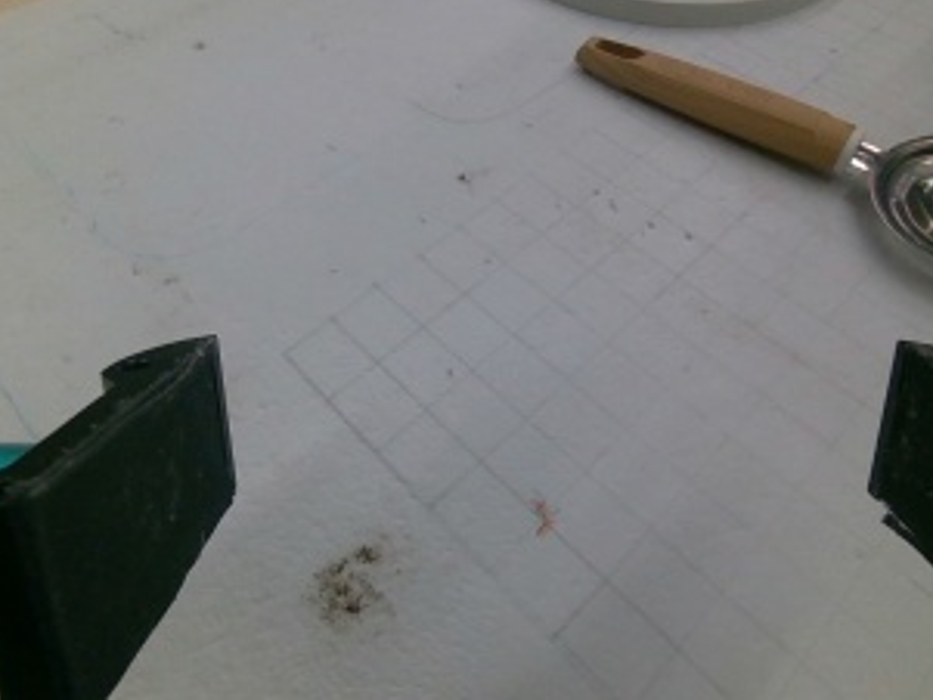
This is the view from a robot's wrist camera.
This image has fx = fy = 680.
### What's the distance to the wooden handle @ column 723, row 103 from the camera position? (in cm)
26.8

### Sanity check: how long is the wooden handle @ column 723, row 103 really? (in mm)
115

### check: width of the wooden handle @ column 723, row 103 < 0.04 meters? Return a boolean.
True

